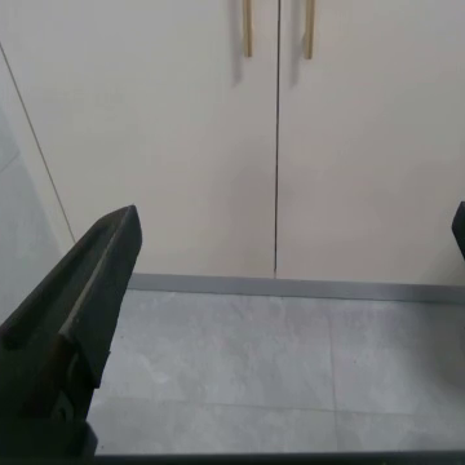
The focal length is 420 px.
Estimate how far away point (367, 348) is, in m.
0.926
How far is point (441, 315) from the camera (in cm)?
98.3
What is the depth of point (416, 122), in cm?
66.8
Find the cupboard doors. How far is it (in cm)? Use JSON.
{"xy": [153, 129], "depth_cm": 69.5}
